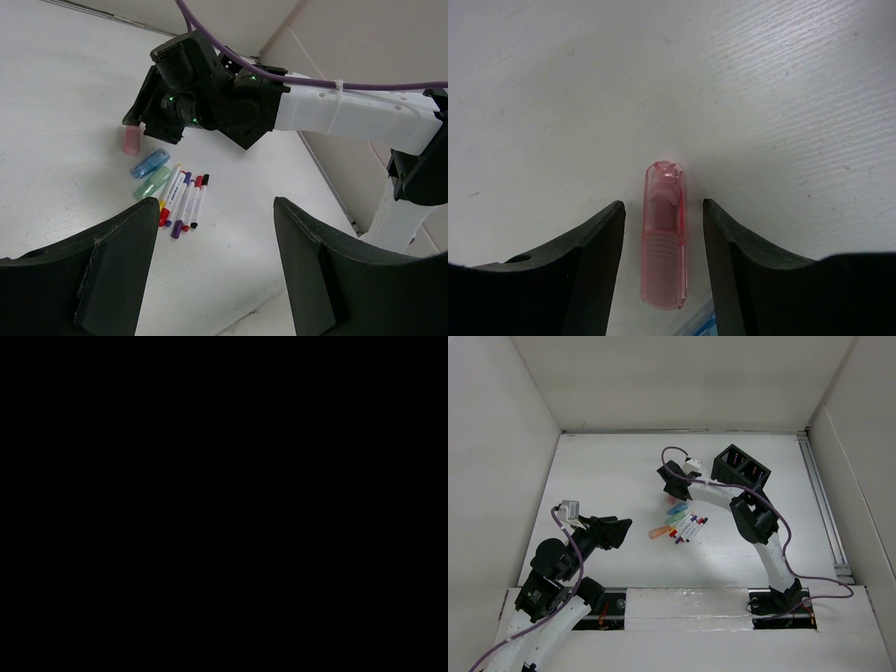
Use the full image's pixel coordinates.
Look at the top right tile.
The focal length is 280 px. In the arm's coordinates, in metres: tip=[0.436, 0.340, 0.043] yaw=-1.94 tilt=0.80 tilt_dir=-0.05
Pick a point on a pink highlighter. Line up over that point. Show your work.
Pink highlighter: pixel (663, 235)
Going straight down, the gripper lands at: (663, 206)
Offset right in the picture ≈ 0.001 m
Offset up in the picture ≈ -0.015 m
Picture right, in the arm's axes = (cos(yaw), sin(yaw)) = (cos(-1.94), sin(-1.94)) = (-0.361, -0.933)
Picture up, in the arm's axes = (-sin(yaw), cos(yaw)) = (0.933, -0.361)
Move = offset right × picture right + offset up × picture up = 0.001 × (-0.361, -0.933) + (-0.015) × (0.933, -0.361) = (-0.014, 0.004) m
New position = tip + move = (0.436, 0.340) + (-0.014, 0.004) = (0.422, 0.344) m
Length of the move = √((-0.014)² + 0.004²) = 0.015 m
Lined up before the move (within 0.02 m)? 0.015 < 0.02, so yes
